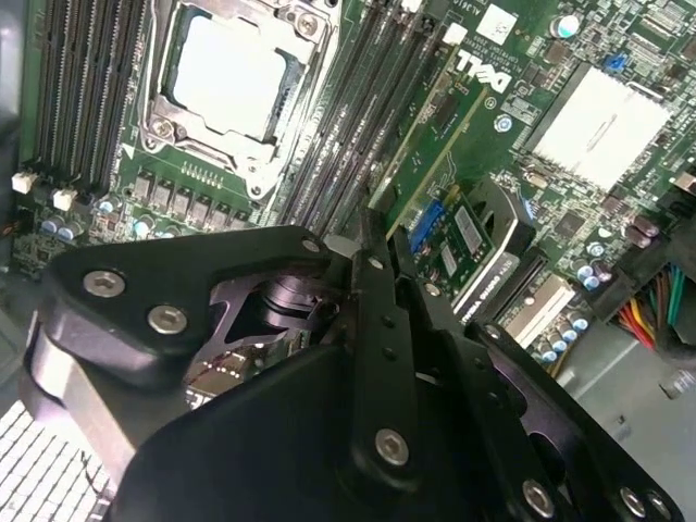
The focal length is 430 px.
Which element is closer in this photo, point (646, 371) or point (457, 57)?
point (457, 57)

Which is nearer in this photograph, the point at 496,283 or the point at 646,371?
the point at 496,283

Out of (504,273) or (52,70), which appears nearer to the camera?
(504,273)

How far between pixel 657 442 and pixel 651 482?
0.453ft

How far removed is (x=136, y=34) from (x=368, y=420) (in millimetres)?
196

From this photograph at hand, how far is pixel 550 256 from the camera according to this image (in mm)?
234

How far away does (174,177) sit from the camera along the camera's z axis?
22.2cm

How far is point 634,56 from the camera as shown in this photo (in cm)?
18.3

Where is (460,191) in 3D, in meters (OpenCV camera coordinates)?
(0.054, -0.031, 0.205)

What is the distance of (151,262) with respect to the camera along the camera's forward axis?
83mm

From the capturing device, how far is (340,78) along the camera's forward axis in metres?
0.192

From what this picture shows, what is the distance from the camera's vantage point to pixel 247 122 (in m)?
0.200

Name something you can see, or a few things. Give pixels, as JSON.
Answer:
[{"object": "stick", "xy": [439, 156]}]

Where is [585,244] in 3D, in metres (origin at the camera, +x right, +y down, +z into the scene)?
(0.128, -0.007, 0.229)

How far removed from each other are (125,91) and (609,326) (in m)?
0.282

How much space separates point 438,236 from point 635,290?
106 mm

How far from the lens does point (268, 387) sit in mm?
74

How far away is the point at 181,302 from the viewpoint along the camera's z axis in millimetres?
77
